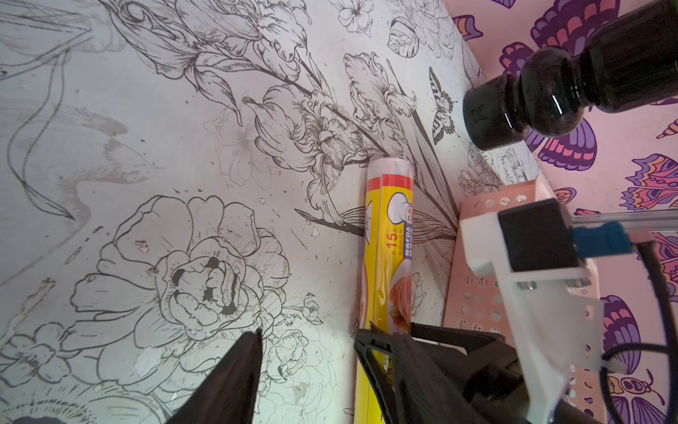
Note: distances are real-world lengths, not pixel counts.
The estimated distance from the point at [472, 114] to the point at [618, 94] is 13.4 centimetres.
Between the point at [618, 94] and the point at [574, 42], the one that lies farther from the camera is the point at [574, 42].
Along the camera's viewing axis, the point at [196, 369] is 13.5 centimetres out.
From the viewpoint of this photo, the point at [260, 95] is 17.5 centimetres away.
